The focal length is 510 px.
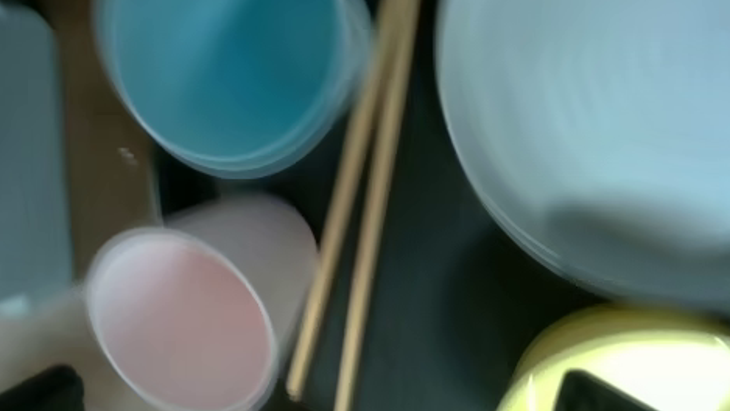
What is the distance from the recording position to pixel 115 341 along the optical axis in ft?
0.64

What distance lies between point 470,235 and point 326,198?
0.07 meters

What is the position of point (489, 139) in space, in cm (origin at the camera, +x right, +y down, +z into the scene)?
(5.1, -2.7, 21.4)

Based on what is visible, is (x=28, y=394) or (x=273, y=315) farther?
(x=273, y=315)

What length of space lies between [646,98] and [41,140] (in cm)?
28.6

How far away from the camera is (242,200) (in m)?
0.24

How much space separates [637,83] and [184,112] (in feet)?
0.55

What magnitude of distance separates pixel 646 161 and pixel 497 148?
5.5cm

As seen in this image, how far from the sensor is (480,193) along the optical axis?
0.21m

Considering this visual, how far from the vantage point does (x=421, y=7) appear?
0.20m

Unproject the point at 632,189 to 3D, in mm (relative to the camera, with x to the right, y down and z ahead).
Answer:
(104, -6, 208)

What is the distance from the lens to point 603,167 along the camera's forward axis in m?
0.21

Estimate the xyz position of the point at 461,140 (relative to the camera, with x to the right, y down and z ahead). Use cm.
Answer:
(3.8, -2.6, 20.7)

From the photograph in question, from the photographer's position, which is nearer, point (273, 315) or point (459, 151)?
point (273, 315)

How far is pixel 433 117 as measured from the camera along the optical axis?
217 mm

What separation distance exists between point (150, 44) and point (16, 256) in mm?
164

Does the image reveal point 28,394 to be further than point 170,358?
No

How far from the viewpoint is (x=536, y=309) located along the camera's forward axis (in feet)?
0.76

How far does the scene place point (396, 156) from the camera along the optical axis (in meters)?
0.23

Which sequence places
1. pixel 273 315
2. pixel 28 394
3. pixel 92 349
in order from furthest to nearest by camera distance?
1. pixel 92 349
2. pixel 273 315
3. pixel 28 394

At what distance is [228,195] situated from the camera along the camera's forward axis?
0.826ft

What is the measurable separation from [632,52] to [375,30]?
96 millimetres

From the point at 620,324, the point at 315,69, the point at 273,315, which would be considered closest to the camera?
the point at 273,315
